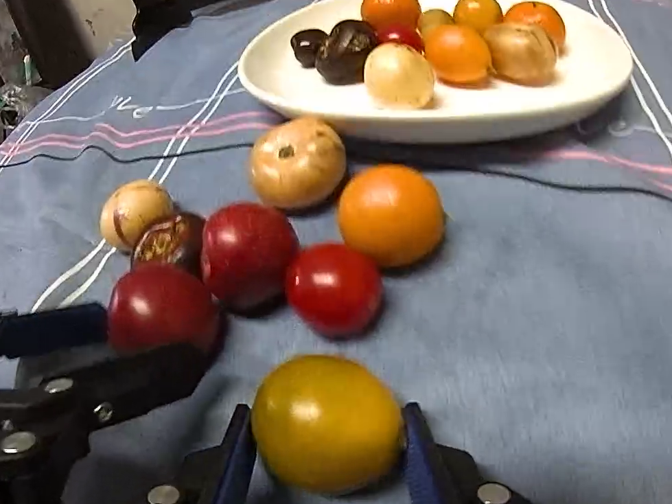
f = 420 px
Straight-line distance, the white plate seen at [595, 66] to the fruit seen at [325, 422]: 26.0 centimeters.
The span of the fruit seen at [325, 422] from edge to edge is 4.0 centimeters.
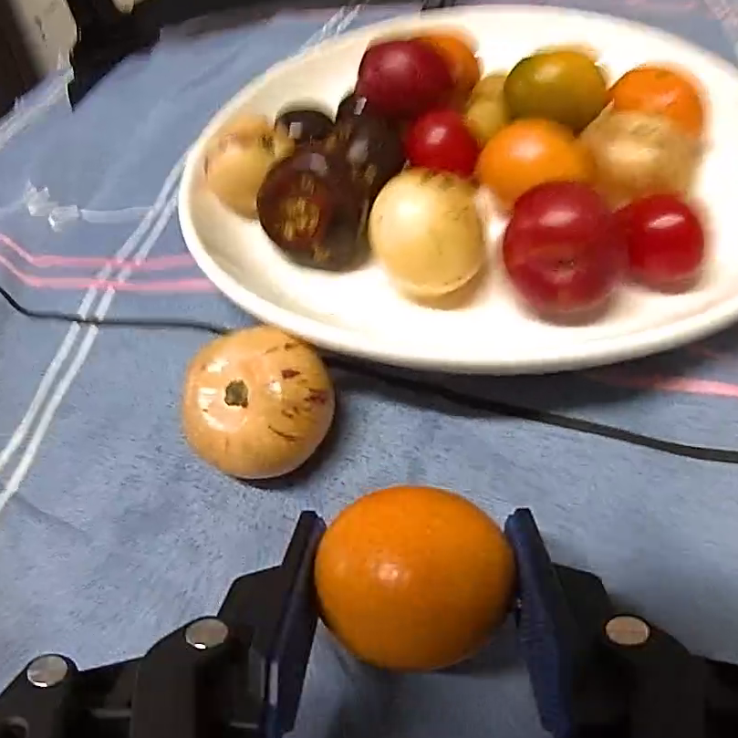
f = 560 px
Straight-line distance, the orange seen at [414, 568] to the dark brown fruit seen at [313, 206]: 12.7 centimeters.
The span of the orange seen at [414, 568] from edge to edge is 3.7 centimeters.
